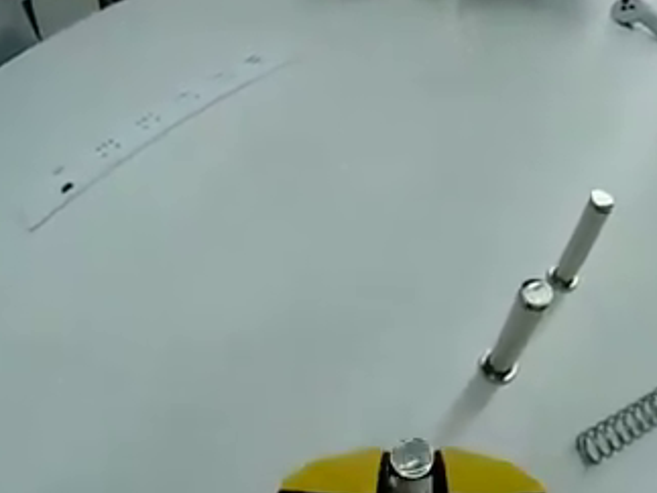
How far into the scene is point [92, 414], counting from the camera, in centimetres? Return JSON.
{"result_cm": 17.3}

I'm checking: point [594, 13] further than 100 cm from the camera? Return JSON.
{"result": false}

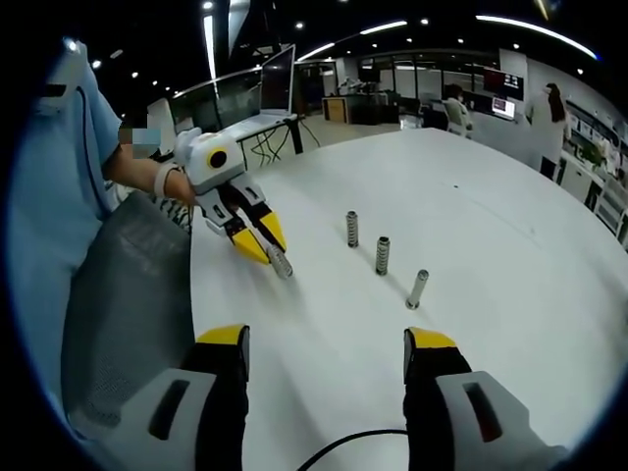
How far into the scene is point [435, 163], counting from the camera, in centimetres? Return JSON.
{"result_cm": 52.2}

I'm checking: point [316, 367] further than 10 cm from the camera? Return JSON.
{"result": true}

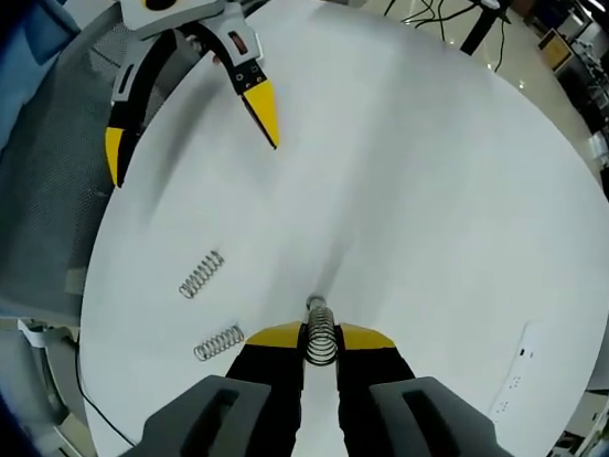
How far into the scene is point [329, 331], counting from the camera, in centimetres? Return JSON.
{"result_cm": 10.6}

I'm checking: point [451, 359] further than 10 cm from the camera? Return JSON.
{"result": true}

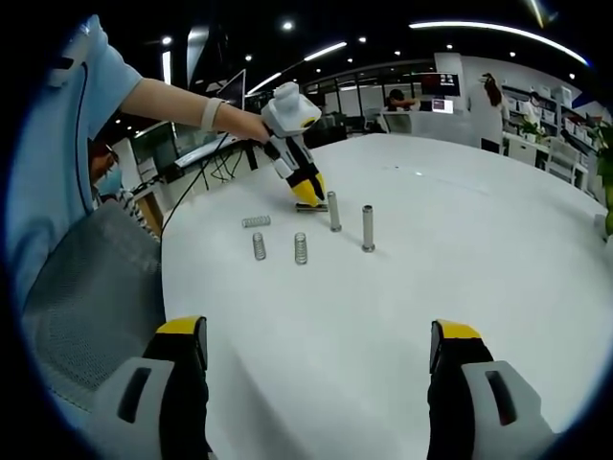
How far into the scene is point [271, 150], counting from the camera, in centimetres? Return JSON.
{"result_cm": 28.6}

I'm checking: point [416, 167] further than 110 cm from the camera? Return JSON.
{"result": false}

